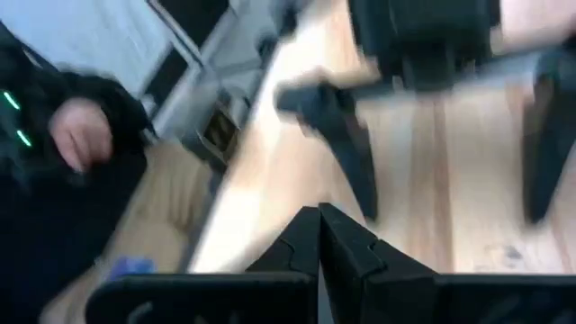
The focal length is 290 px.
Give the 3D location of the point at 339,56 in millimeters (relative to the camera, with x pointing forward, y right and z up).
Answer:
(308, 54, 114)

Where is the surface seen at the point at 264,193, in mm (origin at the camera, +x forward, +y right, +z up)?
(247, -21, -25)

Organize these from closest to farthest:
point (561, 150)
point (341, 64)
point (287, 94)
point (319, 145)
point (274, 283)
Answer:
point (274, 283) < point (561, 150) < point (287, 94) < point (319, 145) < point (341, 64)

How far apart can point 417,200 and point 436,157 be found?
3.3cm

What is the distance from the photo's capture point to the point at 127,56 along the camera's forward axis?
1847mm

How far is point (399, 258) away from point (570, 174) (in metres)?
0.159

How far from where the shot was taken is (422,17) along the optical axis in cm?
11.4

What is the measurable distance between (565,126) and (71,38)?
2100 mm

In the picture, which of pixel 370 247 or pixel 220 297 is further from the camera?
pixel 370 247

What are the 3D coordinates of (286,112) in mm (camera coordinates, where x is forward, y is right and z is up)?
(197, -1, 35)

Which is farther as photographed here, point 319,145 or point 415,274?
point 319,145

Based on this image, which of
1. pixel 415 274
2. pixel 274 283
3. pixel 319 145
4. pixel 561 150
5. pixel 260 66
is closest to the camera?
pixel 274 283

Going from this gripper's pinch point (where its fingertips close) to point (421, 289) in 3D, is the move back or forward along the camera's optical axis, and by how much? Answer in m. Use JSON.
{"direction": "back", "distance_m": 0.071}

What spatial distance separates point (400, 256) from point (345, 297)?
18mm

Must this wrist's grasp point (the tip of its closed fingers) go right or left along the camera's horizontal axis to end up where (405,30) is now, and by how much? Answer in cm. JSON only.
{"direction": "right", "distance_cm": 3.8}

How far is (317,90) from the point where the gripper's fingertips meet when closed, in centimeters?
9.7

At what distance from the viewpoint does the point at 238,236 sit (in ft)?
0.764

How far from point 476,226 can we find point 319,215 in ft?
0.408

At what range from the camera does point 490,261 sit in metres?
0.154

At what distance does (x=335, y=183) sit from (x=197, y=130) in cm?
12.7

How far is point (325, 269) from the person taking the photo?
0.291ft

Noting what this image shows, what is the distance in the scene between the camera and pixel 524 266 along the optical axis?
5.73 inches

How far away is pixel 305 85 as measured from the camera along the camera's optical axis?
0.190 metres

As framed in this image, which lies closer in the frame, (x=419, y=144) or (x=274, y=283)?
(x=274, y=283)

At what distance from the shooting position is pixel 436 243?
0.559 feet

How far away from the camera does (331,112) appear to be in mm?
180

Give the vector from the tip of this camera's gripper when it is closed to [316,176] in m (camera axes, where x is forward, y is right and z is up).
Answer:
(0.123, 0.012, 0.008)
